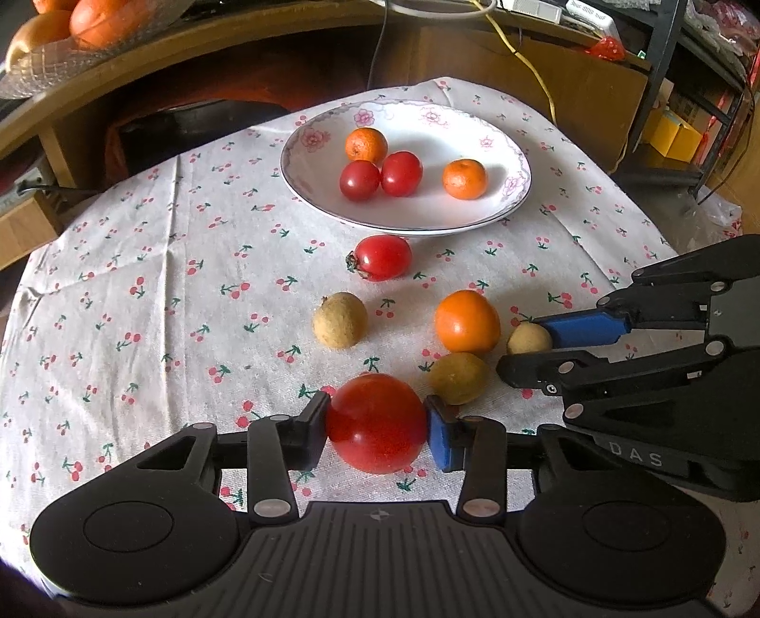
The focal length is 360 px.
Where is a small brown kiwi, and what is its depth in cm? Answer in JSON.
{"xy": [338, 323], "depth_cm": 17.1}
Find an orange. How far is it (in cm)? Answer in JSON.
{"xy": [468, 324], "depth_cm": 16.8}
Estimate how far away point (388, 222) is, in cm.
22.7
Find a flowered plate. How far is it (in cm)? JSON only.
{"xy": [439, 134], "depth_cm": 28.5}
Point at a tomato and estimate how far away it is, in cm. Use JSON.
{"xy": [375, 421], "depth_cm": 12.3}
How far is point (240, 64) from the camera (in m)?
0.318
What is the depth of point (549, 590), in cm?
3.8
